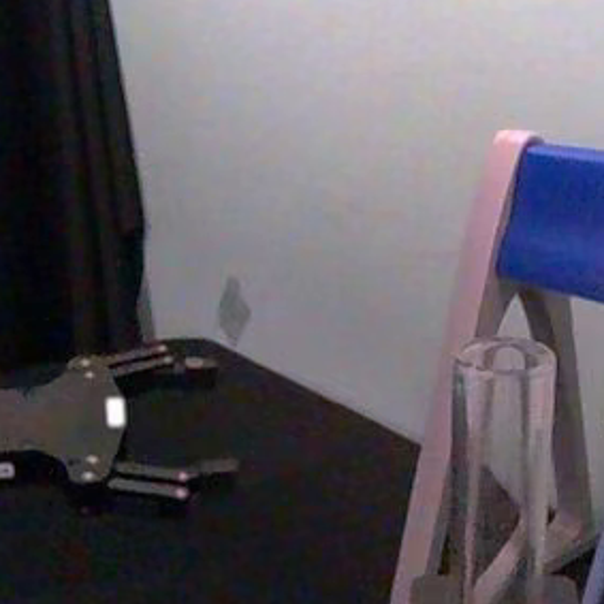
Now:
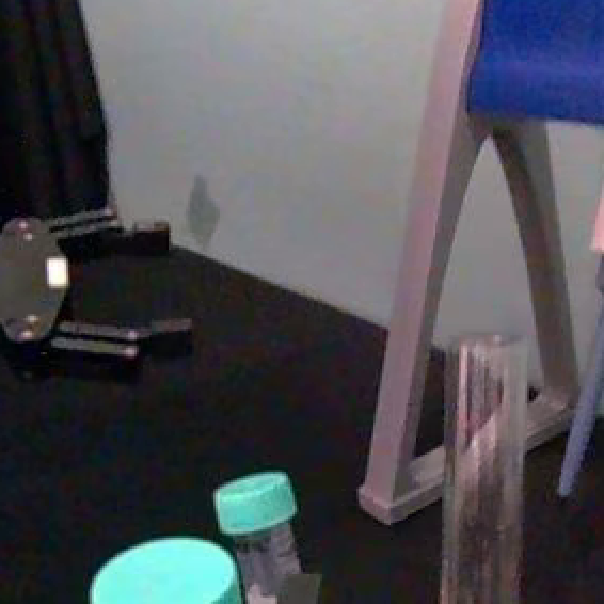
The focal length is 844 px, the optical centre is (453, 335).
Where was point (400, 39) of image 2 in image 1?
[431, 176]
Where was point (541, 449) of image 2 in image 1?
[557, 575]
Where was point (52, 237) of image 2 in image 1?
[110, 375]
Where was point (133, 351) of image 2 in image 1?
[183, 492]
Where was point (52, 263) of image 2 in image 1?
[111, 403]
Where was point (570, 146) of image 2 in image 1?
hidden
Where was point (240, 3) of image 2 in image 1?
[281, 127]
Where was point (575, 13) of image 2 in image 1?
[598, 204]
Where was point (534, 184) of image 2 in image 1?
[556, 335]
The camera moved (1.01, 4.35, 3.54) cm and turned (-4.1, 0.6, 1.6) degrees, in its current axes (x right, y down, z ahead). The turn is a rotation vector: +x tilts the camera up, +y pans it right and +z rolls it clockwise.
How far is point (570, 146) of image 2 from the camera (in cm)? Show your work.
Match in image 1: hidden, so can't triangulate
Estimated depth ≈ 50.5 cm
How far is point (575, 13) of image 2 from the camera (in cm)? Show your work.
Match in image 1: (598, 204)
Lens distortion: small
Without the rotation = (598, 204) rotated by (4.1, -0.6, -1.6) degrees = (586, 138)
Parallax in y = 138 - 13 = 125 px
Pixels from centre = 138 - 335 = -197 px
Depth = (focal length * move down - pixels from centre * move ahead) / parallax = (844 * 4.35 - (-197) * 3.54) / 125 = (3671.4 - (-697.38)) / 125 = 4368.78 / 125 = 35.0 cm
